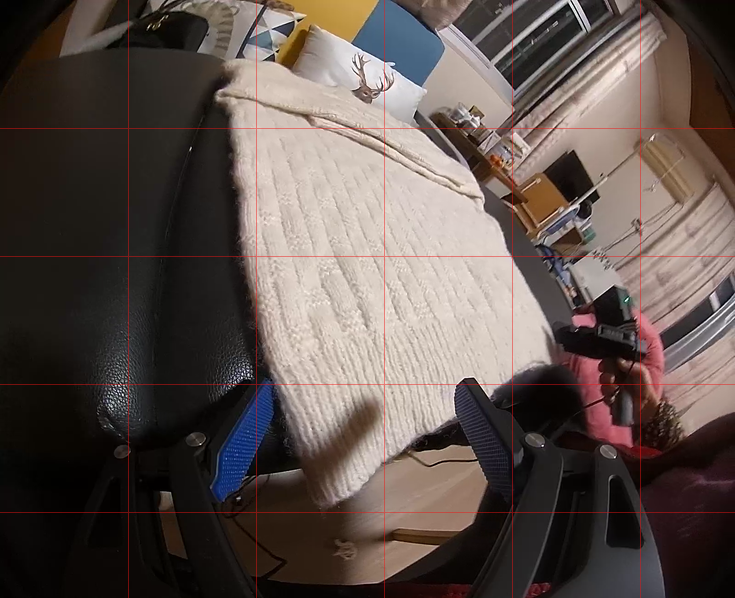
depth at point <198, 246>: 128 mm.
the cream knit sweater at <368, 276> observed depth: 181 mm.
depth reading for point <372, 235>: 209 mm.
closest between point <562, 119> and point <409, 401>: Point <409, 401>.
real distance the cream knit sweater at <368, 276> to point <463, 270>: 137 mm.
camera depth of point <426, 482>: 798 mm.
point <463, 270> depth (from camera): 273 mm.
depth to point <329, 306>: 150 mm.
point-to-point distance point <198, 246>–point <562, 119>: 2043 mm.
